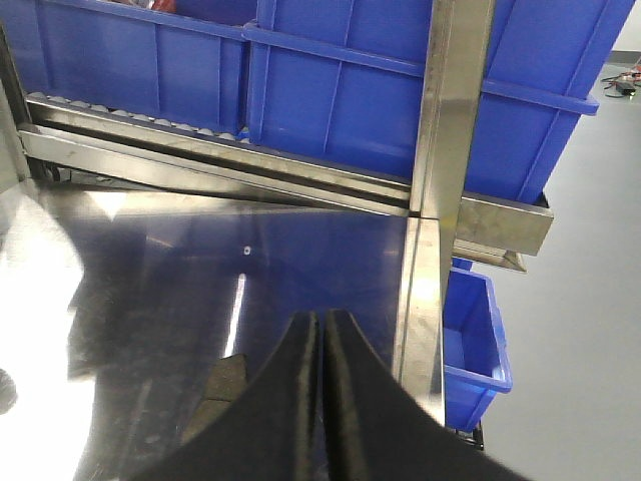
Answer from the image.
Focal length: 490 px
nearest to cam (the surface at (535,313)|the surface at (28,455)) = surface at (28,455)
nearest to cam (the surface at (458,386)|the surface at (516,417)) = surface at (458,386)
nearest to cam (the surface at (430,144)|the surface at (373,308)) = surface at (373,308)
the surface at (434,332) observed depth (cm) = 47.5
